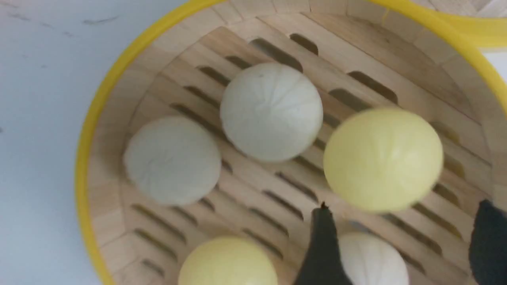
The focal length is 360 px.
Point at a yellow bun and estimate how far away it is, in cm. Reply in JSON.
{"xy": [227, 261], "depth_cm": 19.2}
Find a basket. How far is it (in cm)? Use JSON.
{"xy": [374, 56], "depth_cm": 18.7}
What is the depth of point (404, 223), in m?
0.20
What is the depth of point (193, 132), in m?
0.19
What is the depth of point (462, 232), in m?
0.20
